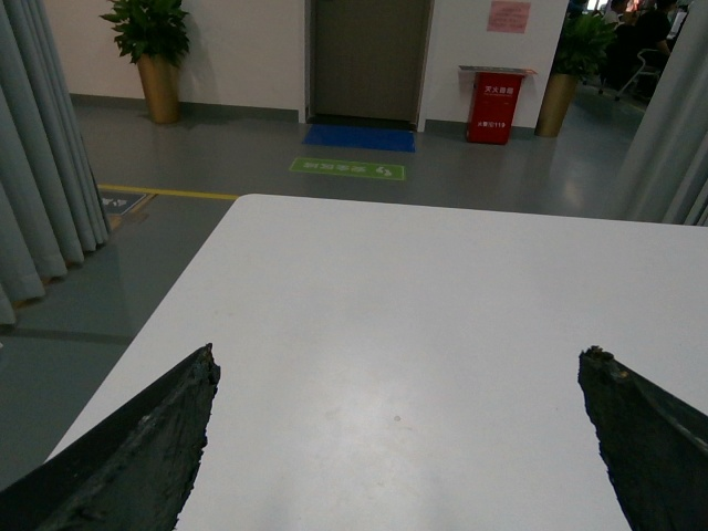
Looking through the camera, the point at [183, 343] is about 40.9 centimeters away.
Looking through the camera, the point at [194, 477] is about 9.1 centimeters away.
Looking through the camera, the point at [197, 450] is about 9.0 centimeters away.
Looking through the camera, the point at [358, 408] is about 34.8 centimeters away.
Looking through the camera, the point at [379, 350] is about 41.2 centimeters away.
